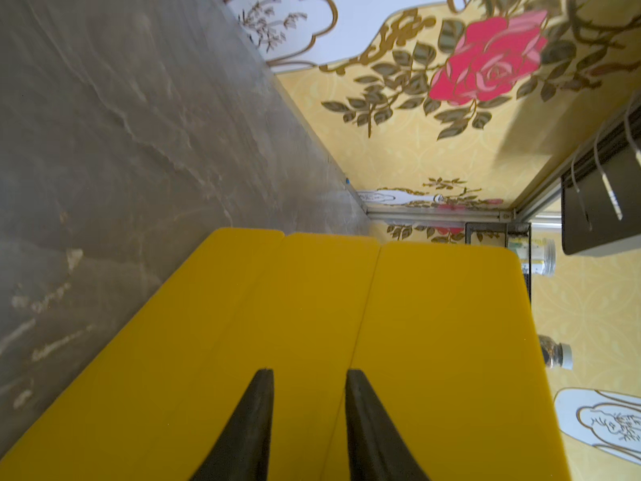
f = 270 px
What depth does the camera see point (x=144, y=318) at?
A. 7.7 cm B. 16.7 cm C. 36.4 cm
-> B.
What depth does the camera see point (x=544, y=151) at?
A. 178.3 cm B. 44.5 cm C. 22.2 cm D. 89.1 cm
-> B.
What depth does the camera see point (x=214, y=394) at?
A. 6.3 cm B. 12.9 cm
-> B.
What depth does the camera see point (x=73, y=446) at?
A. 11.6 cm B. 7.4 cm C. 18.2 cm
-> A.
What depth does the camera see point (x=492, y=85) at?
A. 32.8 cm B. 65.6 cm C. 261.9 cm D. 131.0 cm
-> A.
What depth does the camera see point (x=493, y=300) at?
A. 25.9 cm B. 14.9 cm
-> B.
